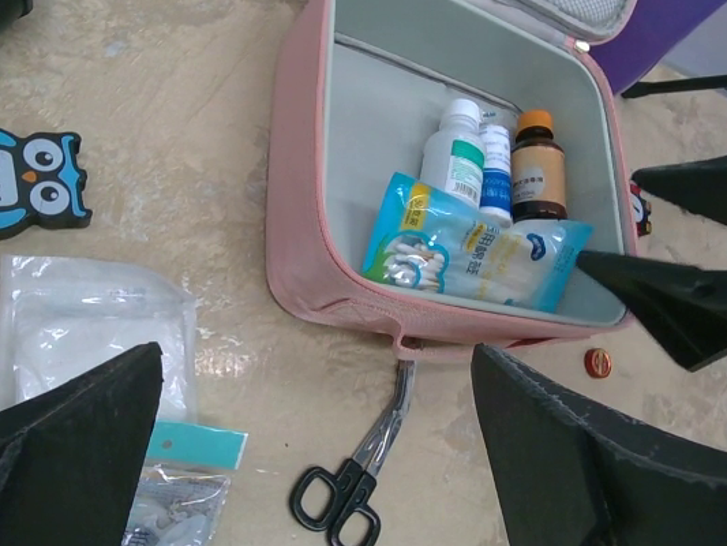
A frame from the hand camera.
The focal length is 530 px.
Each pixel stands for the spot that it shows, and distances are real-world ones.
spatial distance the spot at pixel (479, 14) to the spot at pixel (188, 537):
376 mm.
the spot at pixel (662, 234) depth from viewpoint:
576 mm.
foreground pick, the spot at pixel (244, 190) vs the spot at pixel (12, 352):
The spot at pixel (12, 352).
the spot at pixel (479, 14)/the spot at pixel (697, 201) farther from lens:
The spot at pixel (479, 14).
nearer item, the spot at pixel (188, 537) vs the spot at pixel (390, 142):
The spot at pixel (188, 537).
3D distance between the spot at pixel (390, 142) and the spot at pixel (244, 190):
123 mm.
